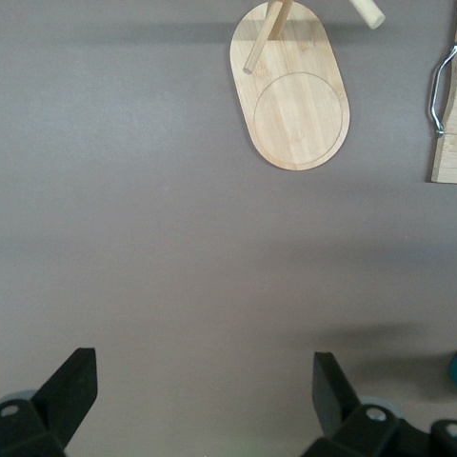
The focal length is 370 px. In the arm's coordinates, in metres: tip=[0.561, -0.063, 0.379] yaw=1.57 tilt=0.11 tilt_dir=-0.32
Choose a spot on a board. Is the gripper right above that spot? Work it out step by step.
Board: pixel (294, 102)
Where the gripper would land: (230, 225)
Gap right in the image ≈ 0.090 m
Gap up in the image ≈ 0.169 m
Image right, in the arm's axes = (cos(yaw), sin(yaw)) = (cos(1.57), sin(1.57)) = (0.001, 1.000)
Image up, in the arm's axes = (-sin(yaw), cos(yaw)) = (-1.000, 0.001)
Move = gap right × image right + gap up × image up = 0.090 × (0.001, 1.000) + 0.169 × (-1.000, 0.001) = (-0.169, 0.090) m
New position = tip + move = (0.561, -0.063) + (-0.169, 0.090) = (0.392, 0.027) m
Distance to move = √((-0.169)² + 0.090²) = 0.191 m
Lined up (within 0.02 m)? 0.191 ≥ 0.02, so no
